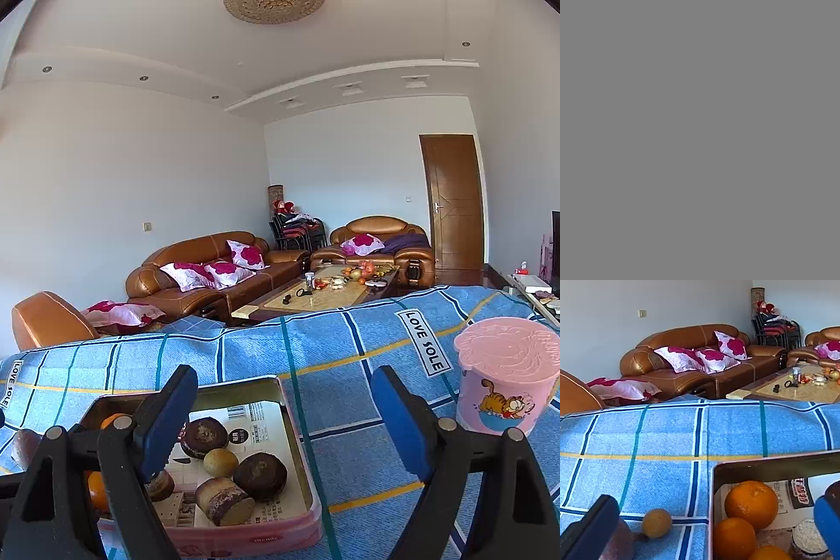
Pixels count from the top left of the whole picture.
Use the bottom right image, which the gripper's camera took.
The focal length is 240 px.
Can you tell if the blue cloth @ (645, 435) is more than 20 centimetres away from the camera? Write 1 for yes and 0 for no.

1

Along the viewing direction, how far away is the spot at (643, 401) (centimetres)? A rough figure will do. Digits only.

133

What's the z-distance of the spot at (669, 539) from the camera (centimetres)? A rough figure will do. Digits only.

19

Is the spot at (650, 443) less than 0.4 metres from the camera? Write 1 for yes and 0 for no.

1

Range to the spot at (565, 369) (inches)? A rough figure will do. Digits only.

77

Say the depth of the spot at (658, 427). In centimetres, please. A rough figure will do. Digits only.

30

